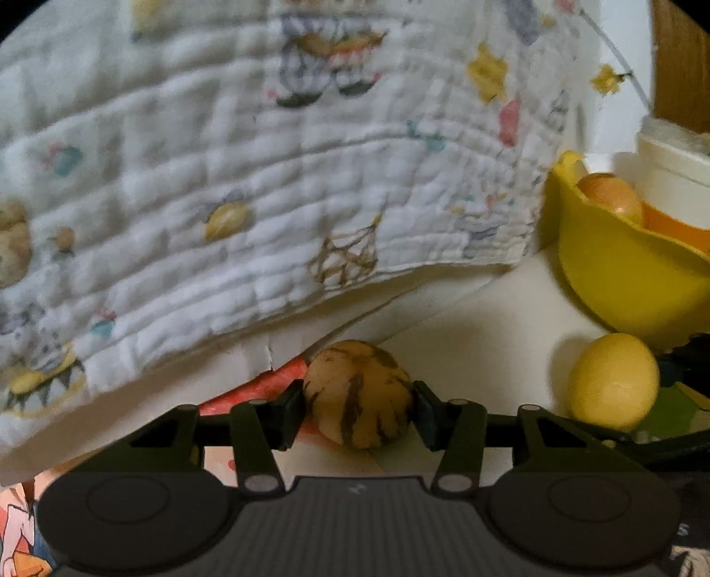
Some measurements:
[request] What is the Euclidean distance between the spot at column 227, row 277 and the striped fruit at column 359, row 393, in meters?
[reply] Around 0.068 m
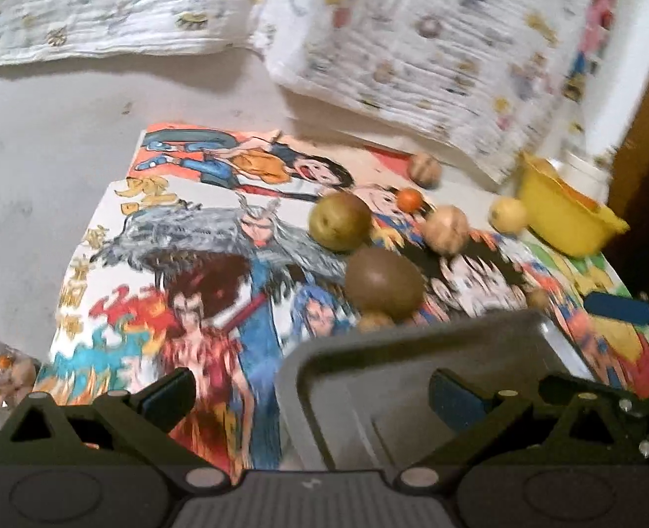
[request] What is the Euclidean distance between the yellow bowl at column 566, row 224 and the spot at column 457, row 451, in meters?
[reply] Around 0.534 m
